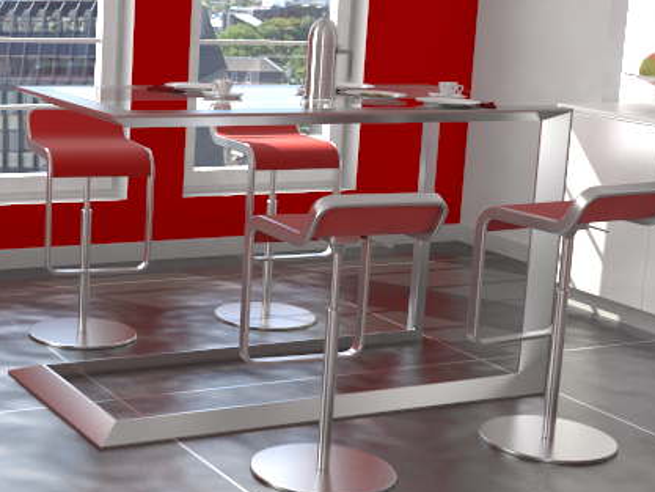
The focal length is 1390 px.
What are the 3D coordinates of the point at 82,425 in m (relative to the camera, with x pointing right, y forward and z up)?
(-0.75, 4.25, -0.55)

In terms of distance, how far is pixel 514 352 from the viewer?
5.53 meters

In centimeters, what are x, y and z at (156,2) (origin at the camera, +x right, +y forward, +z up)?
(-79, 643, 114)

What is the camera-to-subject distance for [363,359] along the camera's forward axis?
5.28m

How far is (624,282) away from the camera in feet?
19.8

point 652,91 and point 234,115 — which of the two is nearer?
point 234,115

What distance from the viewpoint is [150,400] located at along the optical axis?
4599 mm

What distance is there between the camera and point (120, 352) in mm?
5108

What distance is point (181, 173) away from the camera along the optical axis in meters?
6.69

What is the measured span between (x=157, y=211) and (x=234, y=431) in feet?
8.15

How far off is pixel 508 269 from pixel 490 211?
270cm

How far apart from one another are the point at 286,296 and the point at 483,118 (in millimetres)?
1728

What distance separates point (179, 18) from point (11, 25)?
81 cm

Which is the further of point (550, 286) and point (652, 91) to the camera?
point (652, 91)

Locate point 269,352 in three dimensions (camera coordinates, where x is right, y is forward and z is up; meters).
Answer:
(-0.22, 5.21, -0.40)

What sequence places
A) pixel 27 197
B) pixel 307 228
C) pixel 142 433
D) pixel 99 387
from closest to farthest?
pixel 307 228 < pixel 142 433 < pixel 99 387 < pixel 27 197

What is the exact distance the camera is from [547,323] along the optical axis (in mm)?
4976

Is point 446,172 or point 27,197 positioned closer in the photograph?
point 27,197

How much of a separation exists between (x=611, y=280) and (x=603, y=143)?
578mm

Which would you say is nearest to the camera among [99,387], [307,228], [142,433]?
[307,228]

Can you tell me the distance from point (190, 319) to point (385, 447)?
1.52 meters

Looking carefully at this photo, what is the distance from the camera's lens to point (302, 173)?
7200 mm

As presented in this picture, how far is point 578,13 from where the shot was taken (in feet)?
22.4
